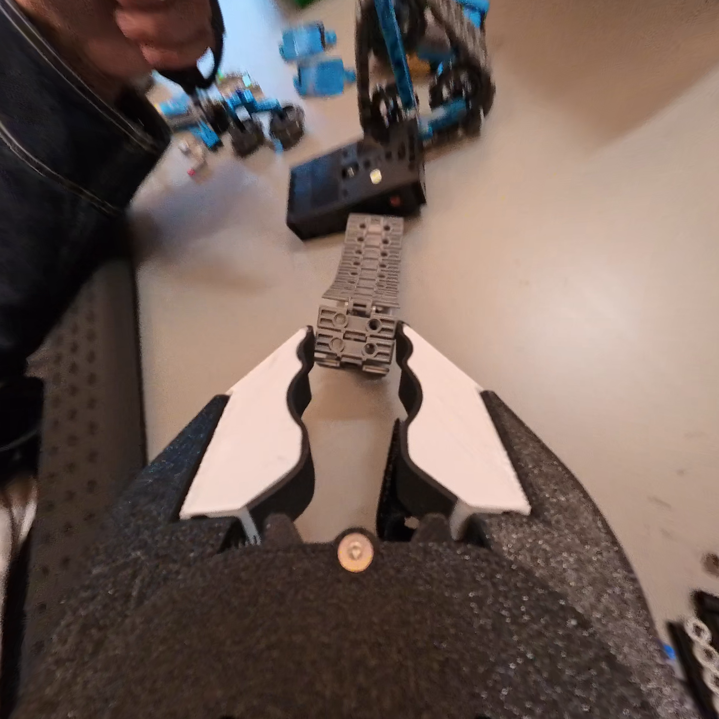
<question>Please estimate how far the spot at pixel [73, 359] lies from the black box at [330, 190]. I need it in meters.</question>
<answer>Approx. 0.264 m</answer>
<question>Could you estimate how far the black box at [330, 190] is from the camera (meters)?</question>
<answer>Approx. 0.222 m</answer>
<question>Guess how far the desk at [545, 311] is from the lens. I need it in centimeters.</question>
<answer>Approx. 17.9 cm</answer>
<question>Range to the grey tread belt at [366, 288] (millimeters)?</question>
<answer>Approx. 155 mm</answer>
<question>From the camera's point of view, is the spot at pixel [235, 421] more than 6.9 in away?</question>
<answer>No</answer>
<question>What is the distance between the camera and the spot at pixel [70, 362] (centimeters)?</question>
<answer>Approx. 26.4 cm</answer>
